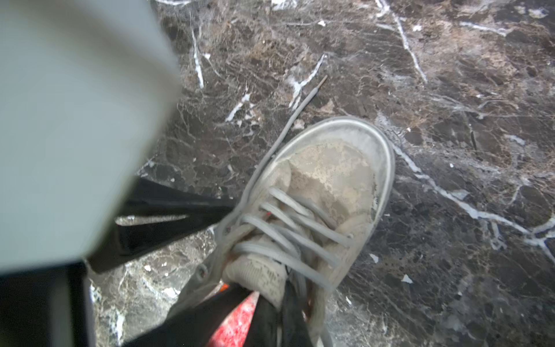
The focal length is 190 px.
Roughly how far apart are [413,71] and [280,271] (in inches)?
8.96

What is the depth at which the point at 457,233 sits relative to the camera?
16.4cm

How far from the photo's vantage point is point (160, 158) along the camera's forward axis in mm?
222

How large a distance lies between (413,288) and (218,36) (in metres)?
0.32

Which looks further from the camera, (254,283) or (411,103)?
(411,103)

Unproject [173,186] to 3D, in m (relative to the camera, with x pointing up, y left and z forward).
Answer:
(-0.008, 0.109, 0.212)

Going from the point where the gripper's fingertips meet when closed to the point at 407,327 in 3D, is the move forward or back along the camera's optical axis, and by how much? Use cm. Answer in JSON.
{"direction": "forward", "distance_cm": 6.1}

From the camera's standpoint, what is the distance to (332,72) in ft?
0.70

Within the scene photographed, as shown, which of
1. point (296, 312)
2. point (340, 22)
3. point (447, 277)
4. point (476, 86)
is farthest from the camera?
point (340, 22)

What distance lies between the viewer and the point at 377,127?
192mm

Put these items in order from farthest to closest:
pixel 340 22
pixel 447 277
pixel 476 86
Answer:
pixel 340 22 → pixel 476 86 → pixel 447 277

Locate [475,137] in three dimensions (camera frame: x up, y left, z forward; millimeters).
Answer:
(35, -184, 178)

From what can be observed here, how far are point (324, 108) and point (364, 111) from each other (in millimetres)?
40

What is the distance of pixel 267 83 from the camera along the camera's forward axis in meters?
0.22

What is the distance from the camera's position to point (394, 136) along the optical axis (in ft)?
0.62

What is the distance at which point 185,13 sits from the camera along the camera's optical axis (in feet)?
0.86

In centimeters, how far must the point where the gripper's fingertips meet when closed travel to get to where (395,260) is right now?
12.7

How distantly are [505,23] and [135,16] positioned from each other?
32.4cm

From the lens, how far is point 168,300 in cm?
18.7

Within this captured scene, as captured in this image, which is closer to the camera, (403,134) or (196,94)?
(403,134)

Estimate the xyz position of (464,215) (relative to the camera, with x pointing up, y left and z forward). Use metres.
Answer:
(-0.030, -0.163, 0.166)

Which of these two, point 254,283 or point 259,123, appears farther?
point 259,123

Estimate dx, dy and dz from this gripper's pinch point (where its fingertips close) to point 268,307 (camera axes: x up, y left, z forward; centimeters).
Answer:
(0.4, 0.3, -2.0)

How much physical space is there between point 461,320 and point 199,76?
33.5 cm

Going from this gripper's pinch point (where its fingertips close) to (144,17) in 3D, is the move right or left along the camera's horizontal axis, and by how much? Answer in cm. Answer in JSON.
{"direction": "left", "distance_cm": 2.8}

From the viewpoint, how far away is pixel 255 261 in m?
0.09

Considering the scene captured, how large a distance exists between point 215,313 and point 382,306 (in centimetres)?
15.1
